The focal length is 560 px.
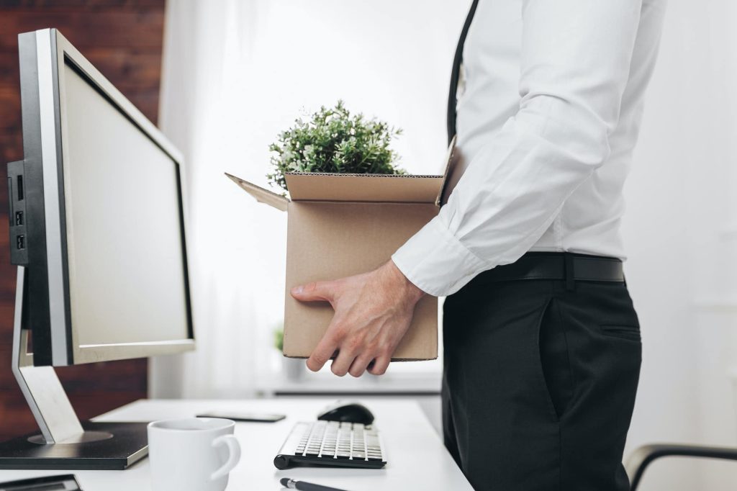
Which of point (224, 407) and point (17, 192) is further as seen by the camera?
point (224, 407)

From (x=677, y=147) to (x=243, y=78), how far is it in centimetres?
147

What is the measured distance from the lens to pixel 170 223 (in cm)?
115

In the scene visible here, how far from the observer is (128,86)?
2006mm

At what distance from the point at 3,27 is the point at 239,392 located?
157 cm

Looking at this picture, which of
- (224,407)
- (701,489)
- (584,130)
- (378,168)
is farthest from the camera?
(701,489)

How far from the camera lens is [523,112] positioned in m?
0.64

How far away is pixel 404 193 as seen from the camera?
2.31 ft

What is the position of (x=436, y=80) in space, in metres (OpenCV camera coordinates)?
(0.23, -0.57, 1.91)

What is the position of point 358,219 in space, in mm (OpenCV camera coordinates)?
(-13, -34, 732)

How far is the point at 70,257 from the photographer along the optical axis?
0.69 m

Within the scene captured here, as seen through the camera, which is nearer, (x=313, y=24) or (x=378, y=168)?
(x=378, y=168)

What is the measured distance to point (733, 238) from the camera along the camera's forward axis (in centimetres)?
160

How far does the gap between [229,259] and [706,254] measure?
4.98 feet

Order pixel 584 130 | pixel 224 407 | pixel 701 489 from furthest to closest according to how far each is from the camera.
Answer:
1. pixel 701 489
2. pixel 224 407
3. pixel 584 130

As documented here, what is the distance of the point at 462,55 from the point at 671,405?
1453 mm

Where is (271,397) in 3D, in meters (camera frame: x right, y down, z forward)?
(-0.32, 0.50, 1.85)

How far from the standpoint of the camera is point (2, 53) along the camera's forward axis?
6.64 ft

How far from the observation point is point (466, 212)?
0.64m

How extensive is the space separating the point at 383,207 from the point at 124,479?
46 cm

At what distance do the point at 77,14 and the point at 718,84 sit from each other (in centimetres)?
217

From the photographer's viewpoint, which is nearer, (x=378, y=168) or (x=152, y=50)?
(x=378, y=168)

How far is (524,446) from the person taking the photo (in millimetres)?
701
